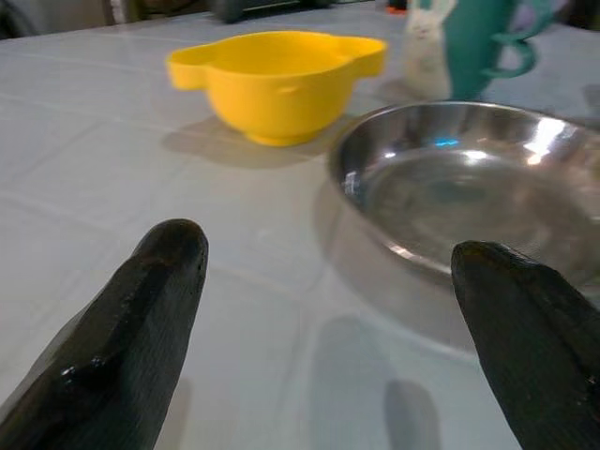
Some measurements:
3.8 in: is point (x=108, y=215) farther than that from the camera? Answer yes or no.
yes
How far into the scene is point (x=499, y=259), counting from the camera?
The depth is 3.3 in.
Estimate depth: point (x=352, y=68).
Maybe 9.0 in.
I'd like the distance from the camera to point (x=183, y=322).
Somewhere near 3.3 in.
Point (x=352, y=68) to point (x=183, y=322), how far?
Close to 7.7 in.
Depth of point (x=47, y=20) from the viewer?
I'd estimate 33.5 in.
